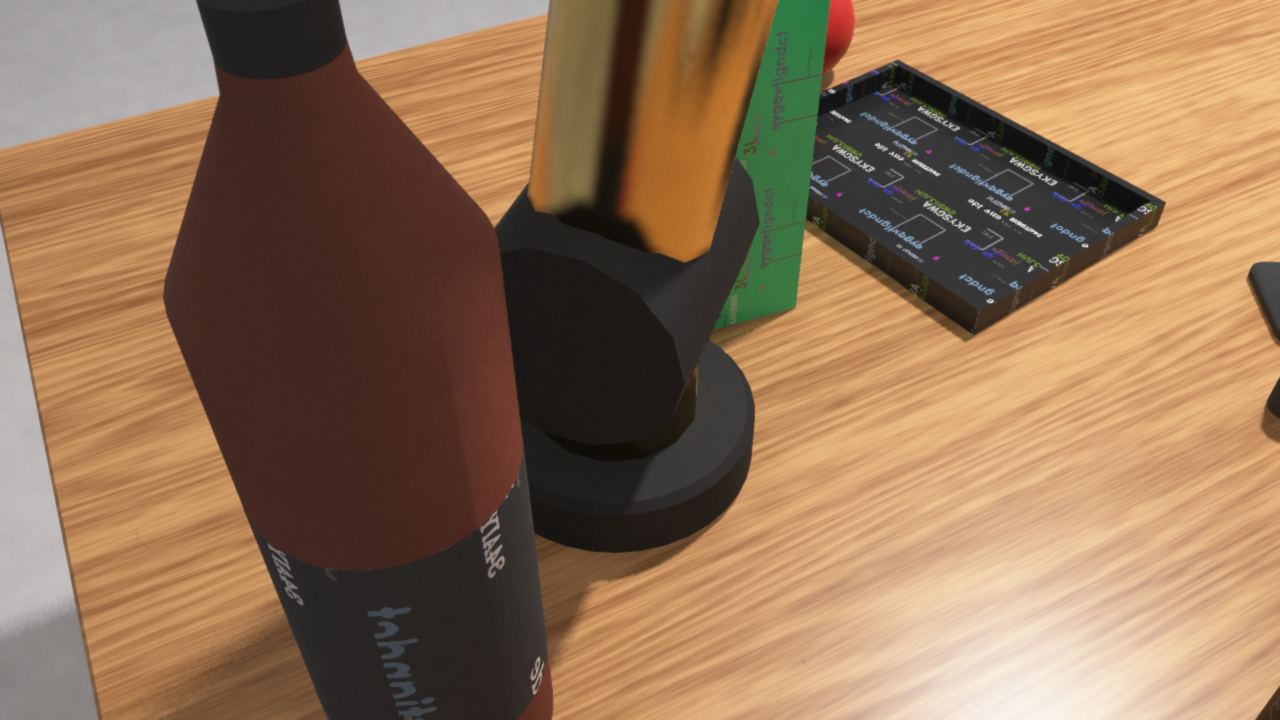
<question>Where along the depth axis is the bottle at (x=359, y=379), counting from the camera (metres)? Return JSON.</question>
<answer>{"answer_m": 0.271}</answer>
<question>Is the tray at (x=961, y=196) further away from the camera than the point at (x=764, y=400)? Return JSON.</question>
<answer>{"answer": true}</answer>
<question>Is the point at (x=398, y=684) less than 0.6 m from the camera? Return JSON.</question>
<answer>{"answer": true}</answer>
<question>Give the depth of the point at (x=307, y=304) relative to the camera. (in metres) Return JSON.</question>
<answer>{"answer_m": 0.263}</answer>
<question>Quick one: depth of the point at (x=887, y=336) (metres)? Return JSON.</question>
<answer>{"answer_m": 0.621}</answer>
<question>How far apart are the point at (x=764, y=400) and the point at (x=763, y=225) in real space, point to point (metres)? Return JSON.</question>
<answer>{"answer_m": 0.092}</answer>
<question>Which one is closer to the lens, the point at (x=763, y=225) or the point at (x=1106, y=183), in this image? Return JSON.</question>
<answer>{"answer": "point at (x=763, y=225)"}</answer>
